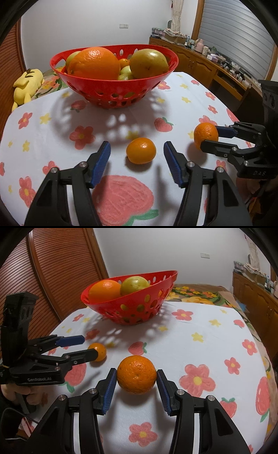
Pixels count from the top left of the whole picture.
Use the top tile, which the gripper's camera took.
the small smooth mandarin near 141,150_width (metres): 0.04
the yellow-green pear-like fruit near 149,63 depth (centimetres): 14
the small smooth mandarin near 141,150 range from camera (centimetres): 12
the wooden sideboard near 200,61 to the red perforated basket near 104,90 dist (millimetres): 1488
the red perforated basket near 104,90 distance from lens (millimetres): 121
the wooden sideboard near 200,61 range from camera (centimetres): 111
